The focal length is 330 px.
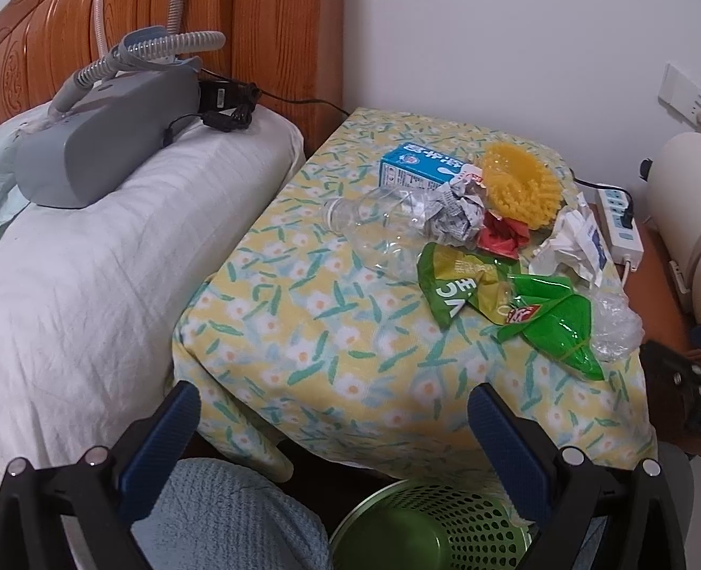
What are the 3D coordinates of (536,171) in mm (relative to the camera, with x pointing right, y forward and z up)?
(164, 243, 101)

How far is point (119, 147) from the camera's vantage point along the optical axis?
10.21 inches

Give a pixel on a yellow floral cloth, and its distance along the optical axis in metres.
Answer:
[318, 336], 0.218 metres

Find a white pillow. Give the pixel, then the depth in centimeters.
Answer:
(73, 282), 17.6 centimeters

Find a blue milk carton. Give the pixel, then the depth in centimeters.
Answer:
(416, 168), 30.3 centimeters

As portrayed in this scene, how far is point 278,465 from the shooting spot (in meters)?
0.275

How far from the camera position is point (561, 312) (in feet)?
0.628

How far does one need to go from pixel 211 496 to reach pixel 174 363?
0.103 m

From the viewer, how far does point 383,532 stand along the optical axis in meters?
0.463

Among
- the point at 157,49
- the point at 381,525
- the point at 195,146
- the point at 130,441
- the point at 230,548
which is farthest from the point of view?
the point at 381,525

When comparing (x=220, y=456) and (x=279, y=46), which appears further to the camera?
(x=279, y=46)

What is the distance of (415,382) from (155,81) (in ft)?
1.342

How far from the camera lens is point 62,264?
182 millimetres

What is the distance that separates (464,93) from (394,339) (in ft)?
1.686

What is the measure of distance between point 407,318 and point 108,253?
23.2 centimetres

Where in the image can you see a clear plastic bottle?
(382, 229)

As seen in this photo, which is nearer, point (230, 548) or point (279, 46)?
point (230, 548)

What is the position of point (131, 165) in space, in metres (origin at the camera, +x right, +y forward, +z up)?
(-0.238, 0.285, 0.136)

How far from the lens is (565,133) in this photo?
48.7cm

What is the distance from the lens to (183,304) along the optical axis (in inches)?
9.23

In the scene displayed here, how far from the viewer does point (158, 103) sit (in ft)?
0.975

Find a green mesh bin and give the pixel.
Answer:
(424,554)

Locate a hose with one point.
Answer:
(92, 72)
